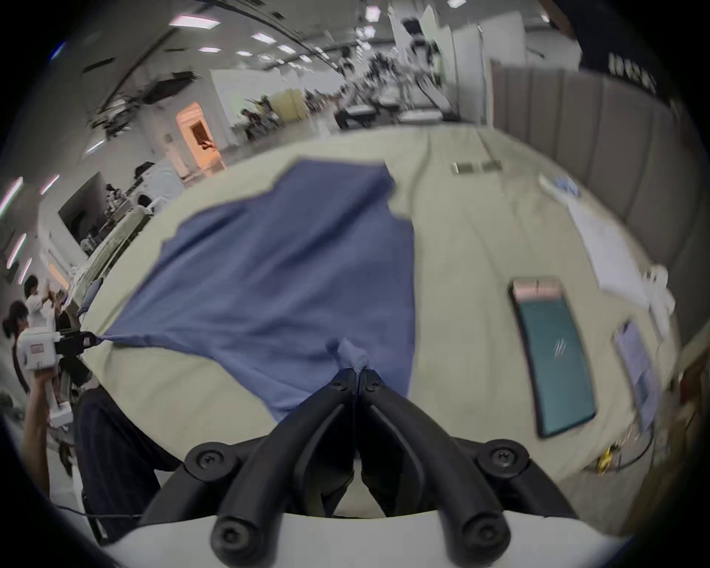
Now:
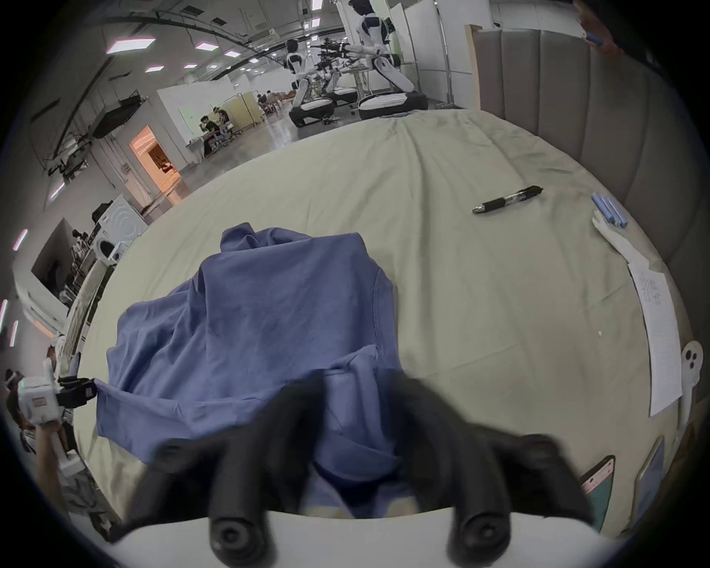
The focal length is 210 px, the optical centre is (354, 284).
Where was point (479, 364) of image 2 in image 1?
[438, 211]
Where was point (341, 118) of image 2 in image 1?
[381, 124]
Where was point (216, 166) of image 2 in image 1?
[256, 152]
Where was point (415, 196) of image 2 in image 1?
[420, 163]
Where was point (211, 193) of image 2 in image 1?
[275, 157]
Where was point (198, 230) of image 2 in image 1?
[269, 173]
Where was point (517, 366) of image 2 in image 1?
[459, 215]
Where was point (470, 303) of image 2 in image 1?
[437, 195]
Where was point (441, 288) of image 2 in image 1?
[423, 190]
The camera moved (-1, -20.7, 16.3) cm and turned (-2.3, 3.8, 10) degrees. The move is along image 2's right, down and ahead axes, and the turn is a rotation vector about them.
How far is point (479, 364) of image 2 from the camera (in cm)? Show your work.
Match in image 1: (438, 211)
Lens distortion: too large to triangulate
Depth by eye ~ 13.9 cm
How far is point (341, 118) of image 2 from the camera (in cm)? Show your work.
Match in image 1: (381, 124)
Lens distortion: too large to triangulate
Depth by eye ~ 251.0 cm
